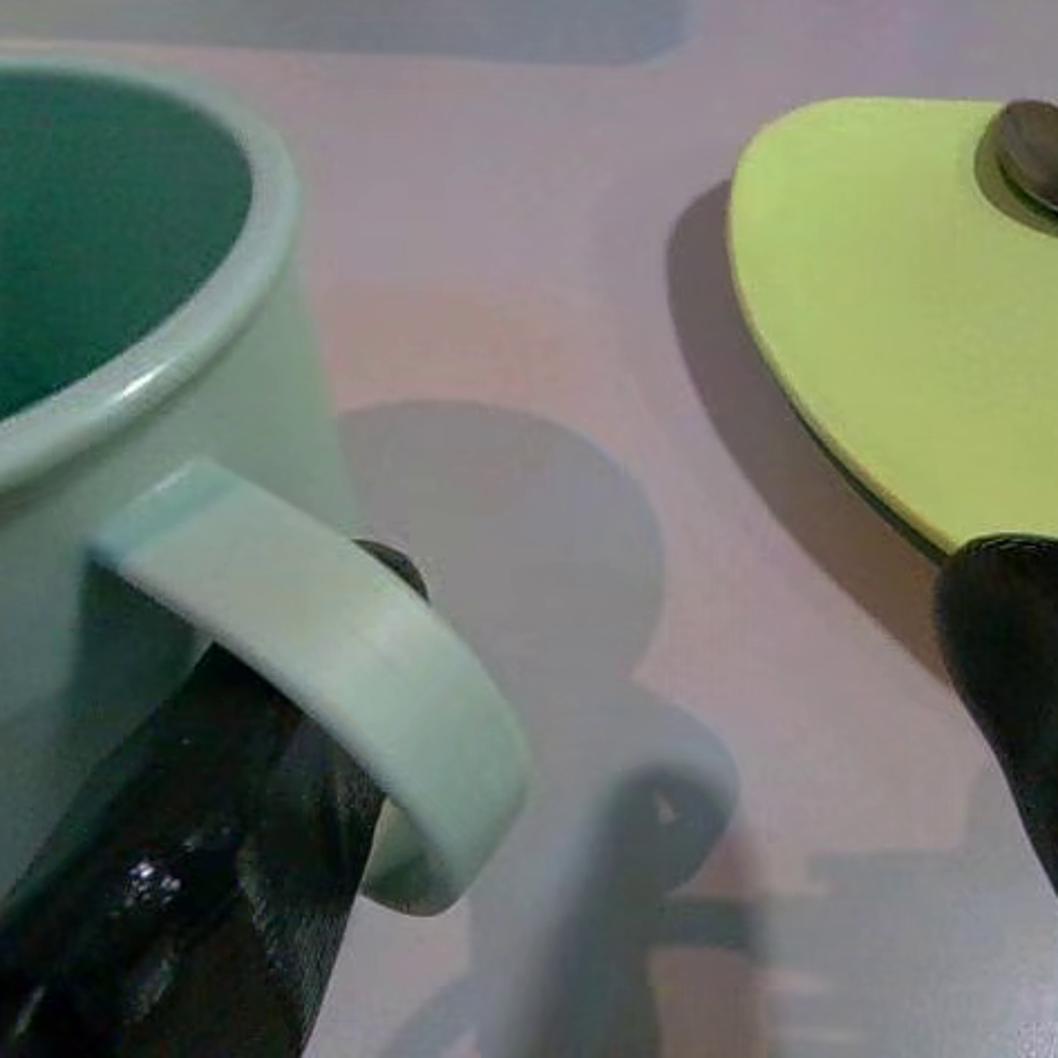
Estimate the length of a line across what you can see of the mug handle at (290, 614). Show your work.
Actual span: about 4.2 cm
Endpoints: (176, 473), (487, 857)
Apparent span = sqrt((487 - 176)^2 + (857 - 473)^2) = 494 px
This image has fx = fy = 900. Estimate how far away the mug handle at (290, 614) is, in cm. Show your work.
Depth = focal length * actual span / apparent span = 900 * 4.2 / 494 = 7.7 cm
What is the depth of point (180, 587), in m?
0.069
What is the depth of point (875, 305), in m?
0.209
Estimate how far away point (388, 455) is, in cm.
18.7
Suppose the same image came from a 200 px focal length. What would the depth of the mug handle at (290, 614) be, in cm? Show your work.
Depth = focal length * actual span / apparent span = 200 * 4.2 / 494 = 1.7 cm
